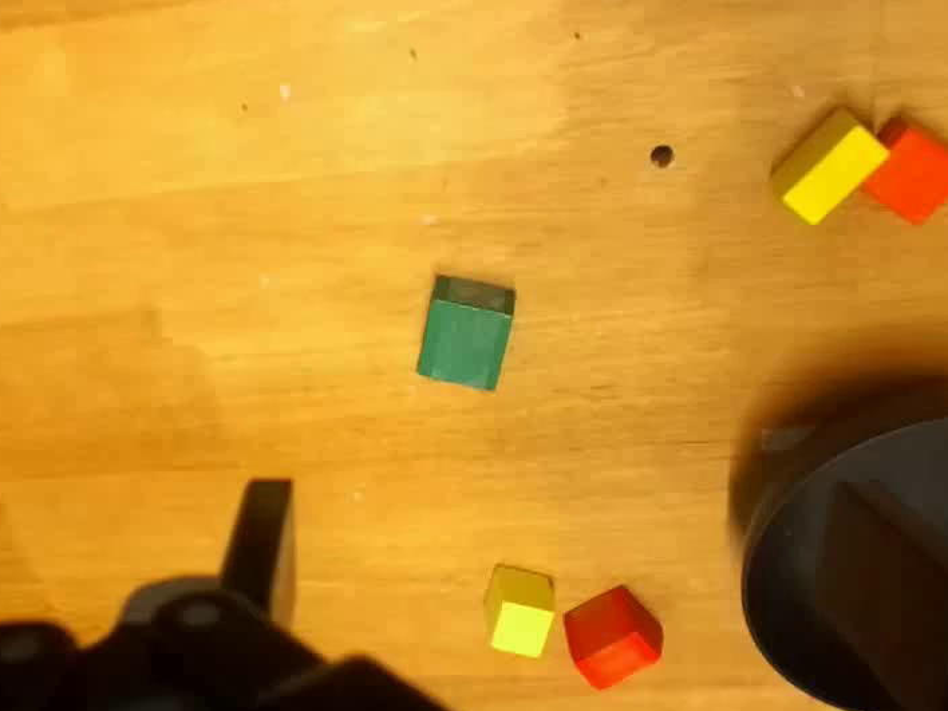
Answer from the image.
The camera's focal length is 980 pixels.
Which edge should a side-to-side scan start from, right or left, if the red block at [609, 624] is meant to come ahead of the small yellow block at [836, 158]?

left

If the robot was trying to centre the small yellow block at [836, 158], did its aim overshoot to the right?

no

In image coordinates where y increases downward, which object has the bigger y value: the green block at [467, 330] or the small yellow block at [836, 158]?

the green block

